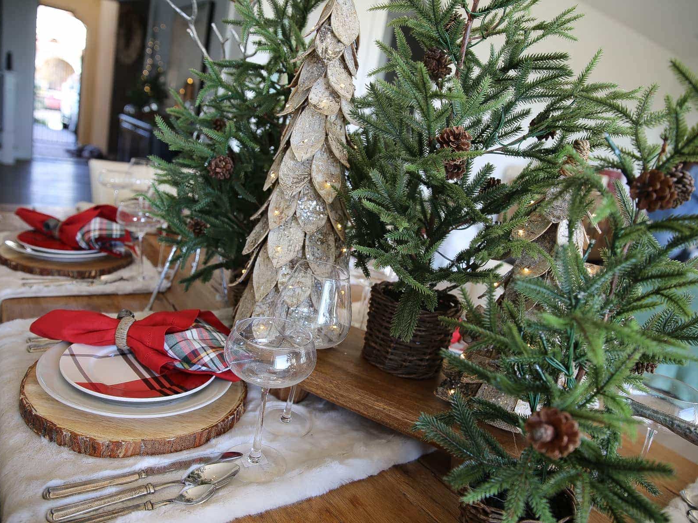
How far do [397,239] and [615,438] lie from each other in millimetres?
364

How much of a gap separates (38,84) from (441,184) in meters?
15.4

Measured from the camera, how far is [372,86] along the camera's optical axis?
0.75 m

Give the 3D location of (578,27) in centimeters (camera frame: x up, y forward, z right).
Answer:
(216, 461, 212)

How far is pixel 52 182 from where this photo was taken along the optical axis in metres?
6.06

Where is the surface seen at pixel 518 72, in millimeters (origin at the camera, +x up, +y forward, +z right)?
(274, 722, 246)

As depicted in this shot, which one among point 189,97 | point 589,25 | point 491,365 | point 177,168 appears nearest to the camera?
point 491,365

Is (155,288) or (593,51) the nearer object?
(155,288)

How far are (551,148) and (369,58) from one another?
2838mm

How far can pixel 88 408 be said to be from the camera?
65cm

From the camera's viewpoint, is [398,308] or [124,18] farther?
[124,18]

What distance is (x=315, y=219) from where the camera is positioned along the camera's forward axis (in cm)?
88

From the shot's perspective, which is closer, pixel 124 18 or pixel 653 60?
pixel 653 60

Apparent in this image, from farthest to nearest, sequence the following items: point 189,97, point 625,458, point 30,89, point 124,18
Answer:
point 124,18
point 30,89
point 189,97
point 625,458

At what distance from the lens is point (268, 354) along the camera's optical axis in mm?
648

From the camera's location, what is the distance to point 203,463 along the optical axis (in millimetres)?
657

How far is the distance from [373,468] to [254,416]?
0.21m

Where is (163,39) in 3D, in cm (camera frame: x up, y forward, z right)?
(332, 728, -277)

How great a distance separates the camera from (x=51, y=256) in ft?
4.34

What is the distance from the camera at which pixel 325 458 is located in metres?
0.71

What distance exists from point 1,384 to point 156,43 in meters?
8.23

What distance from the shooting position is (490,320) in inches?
20.1

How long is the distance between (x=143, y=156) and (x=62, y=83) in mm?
8650
